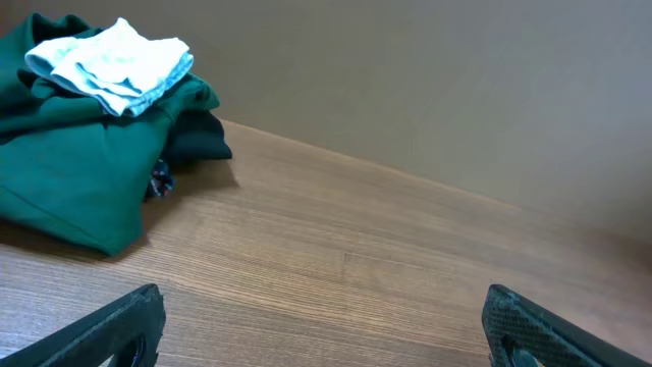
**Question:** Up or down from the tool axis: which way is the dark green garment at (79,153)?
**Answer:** down

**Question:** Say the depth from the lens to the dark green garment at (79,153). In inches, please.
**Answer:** 11.2 inches

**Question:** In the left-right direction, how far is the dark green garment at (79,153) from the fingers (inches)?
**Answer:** left: 8.5 inches

